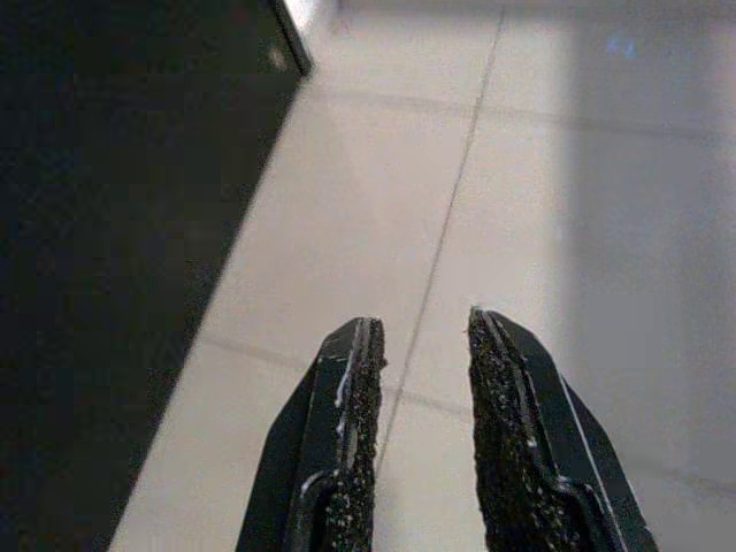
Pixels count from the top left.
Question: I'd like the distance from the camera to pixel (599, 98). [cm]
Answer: 83.7 cm

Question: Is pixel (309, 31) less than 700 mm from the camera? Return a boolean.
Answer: false

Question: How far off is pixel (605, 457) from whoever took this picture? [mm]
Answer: 69 mm

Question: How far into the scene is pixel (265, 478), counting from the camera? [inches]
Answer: 2.7 in

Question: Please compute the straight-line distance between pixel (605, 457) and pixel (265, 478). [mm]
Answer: 51 mm

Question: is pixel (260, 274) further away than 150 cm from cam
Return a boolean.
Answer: false

